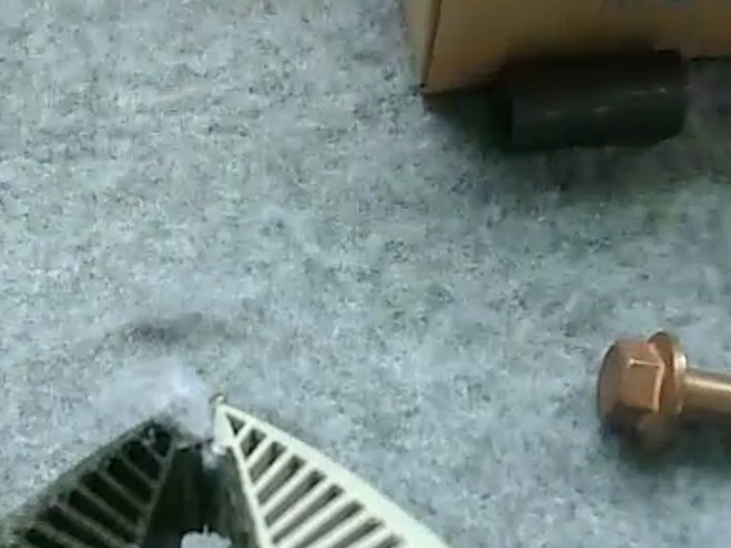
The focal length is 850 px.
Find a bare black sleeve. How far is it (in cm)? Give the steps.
Pixel: (593, 97)
Edge pixels: (585, 53), (589, 144)
Size in pixels = √((589 − 585)² + (144 − 53)²) = 91 px
Actual size ≈ 1.8 cm
Depth = focal length × actual size ÷ size in pixels = 850 × 1.8 ÷ 91 = 16.8 cm
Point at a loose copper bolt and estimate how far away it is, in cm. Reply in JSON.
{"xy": [711, 397], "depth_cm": 14.8}
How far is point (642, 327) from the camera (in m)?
0.165
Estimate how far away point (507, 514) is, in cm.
15.5
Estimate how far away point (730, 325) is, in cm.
16.3
